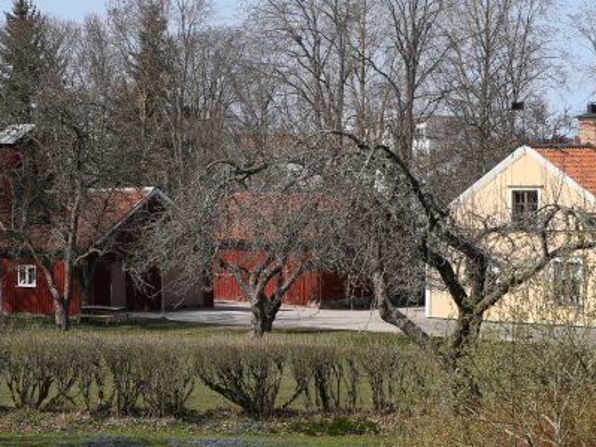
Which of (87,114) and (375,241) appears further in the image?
(87,114)

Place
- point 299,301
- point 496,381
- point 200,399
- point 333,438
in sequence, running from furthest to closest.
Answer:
point 299,301 > point 200,399 > point 333,438 > point 496,381

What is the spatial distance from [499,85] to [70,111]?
76.8ft

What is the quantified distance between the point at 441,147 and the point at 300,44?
7.75 m

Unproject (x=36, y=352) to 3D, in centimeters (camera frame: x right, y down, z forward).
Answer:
(-436, 214, 1998)

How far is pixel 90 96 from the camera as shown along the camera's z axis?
1759 inches

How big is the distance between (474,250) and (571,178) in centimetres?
2058

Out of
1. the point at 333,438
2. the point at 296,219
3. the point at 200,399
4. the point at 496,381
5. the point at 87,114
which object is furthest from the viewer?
the point at 87,114

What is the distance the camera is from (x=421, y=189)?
1295 cm

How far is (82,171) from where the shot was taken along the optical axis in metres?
39.3

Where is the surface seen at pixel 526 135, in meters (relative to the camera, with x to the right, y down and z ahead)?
(9.86, -3.79, 52.67)

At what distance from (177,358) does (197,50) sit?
4225 cm

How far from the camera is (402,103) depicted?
5339 centimetres

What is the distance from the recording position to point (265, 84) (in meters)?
54.5

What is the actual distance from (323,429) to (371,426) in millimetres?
759

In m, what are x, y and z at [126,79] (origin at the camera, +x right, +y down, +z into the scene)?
(-8.35, -6.95, 59.02)

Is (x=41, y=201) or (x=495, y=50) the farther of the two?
(x=495, y=50)

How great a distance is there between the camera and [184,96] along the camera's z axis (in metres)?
59.8

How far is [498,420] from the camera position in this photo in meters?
9.14

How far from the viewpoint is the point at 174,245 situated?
13.8 meters

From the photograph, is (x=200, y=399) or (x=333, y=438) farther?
(x=200, y=399)

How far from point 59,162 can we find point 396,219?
94.0ft

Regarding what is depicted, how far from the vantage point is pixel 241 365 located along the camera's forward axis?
1996cm
